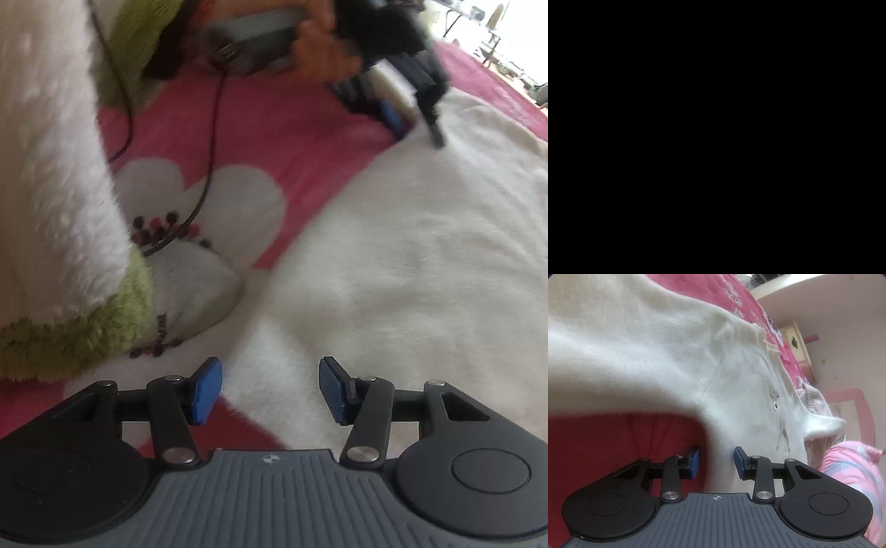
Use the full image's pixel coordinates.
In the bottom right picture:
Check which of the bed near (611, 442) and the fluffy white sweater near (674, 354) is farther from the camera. The fluffy white sweater is further away.
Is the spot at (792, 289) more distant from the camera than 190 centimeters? No
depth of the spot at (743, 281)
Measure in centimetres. I'd estimate 126.4 centimeters.
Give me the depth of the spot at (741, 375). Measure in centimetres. Looks like 24.8 centimeters.
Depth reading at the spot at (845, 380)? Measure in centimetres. Roughly 121.5 centimeters from the viewpoint.
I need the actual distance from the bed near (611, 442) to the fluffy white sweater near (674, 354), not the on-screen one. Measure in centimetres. Somewhere around 10.5 centimeters.
